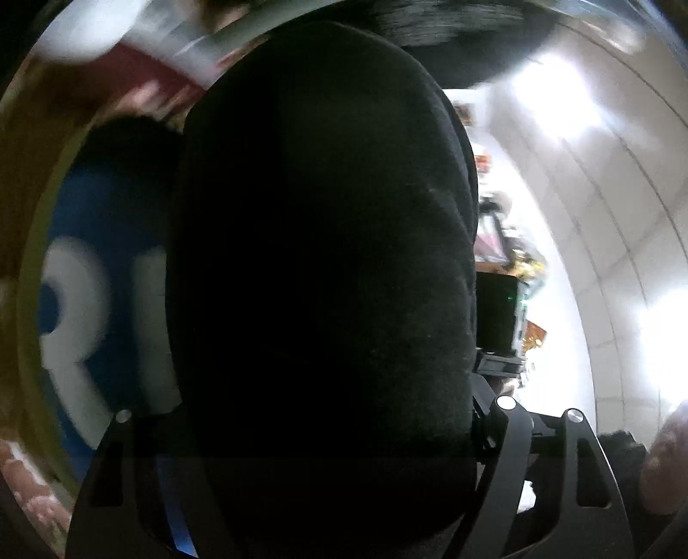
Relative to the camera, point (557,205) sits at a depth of 72 in.
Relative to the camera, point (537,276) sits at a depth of 58 in.
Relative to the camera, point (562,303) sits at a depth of 74 in.
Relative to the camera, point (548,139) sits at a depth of 65 in.
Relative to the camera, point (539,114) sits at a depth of 64 in.
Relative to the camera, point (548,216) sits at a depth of 79 in.
